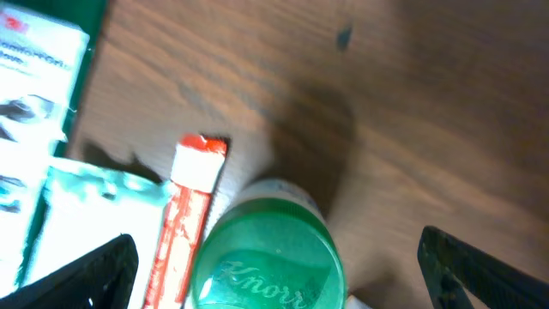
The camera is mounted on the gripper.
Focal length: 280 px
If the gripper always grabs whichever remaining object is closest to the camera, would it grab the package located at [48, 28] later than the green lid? Yes
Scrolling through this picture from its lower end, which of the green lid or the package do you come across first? The green lid
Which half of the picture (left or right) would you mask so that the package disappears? Left
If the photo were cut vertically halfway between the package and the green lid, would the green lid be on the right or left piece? Right
